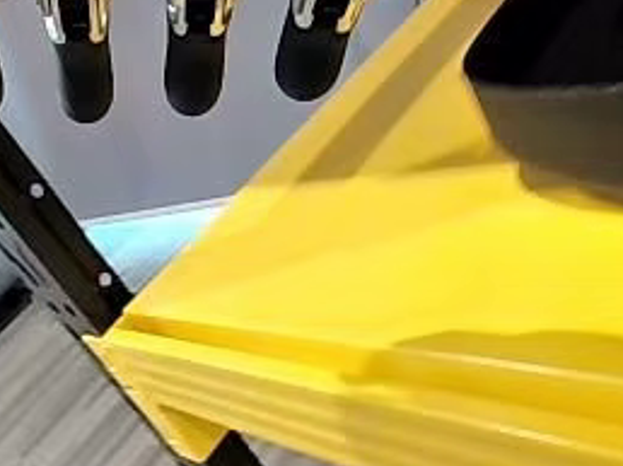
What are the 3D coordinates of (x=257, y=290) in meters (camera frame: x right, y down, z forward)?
(-0.023, 0.024, 0.314)

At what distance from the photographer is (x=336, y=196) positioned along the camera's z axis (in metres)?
0.348

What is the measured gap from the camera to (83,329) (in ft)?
1.186

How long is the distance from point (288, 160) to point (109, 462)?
0.924m

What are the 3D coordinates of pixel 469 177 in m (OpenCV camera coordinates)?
(0.057, -0.021, 0.304)

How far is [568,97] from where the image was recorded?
216mm

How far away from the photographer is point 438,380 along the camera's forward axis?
0.228 meters

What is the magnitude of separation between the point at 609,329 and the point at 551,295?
0.075 ft

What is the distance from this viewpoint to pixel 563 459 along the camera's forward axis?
19.6 cm

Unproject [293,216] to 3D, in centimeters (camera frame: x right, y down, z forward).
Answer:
(-0.9, -0.8, 35.6)

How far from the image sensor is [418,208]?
0.305 meters

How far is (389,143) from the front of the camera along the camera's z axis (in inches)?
14.22

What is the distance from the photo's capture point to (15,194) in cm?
31.9

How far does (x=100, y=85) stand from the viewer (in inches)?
6.60
